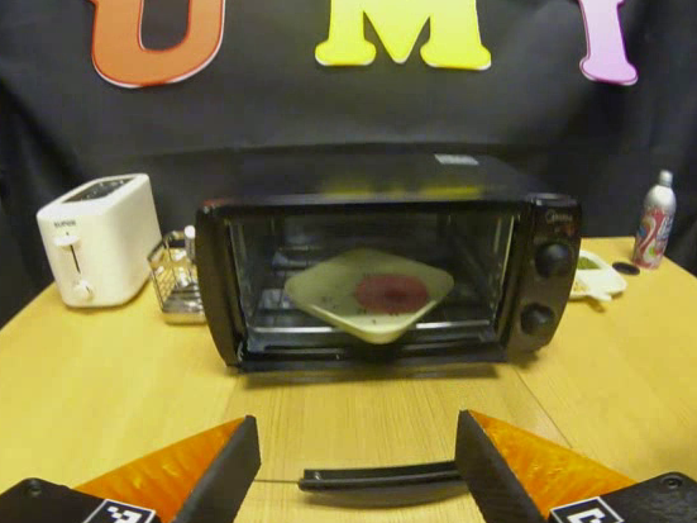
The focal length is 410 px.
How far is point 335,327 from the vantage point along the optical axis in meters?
0.372

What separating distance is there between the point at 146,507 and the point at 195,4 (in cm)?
80.3

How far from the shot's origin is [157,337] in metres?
0.422

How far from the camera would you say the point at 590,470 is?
0.286ft

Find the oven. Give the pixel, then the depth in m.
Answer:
(385, 265), 0.444 m

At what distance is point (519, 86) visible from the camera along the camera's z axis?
677mm

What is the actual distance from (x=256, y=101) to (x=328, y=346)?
1.694 feet

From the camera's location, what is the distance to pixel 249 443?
0.432 feet

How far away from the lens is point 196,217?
29.9cm

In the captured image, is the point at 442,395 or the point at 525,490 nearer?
the point at 525,490

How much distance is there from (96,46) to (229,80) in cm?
29.5

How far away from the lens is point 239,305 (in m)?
0.352

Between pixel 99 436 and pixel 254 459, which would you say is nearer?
pixel 254 459

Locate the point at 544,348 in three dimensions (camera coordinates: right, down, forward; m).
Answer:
(0.210, 0.107, 0.388)

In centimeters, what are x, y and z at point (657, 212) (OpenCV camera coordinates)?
(49.5, -8.9, 50.7)

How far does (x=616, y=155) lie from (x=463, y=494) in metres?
0.855

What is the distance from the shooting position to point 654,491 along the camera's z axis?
61 mm

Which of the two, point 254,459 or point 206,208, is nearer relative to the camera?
point 254,459
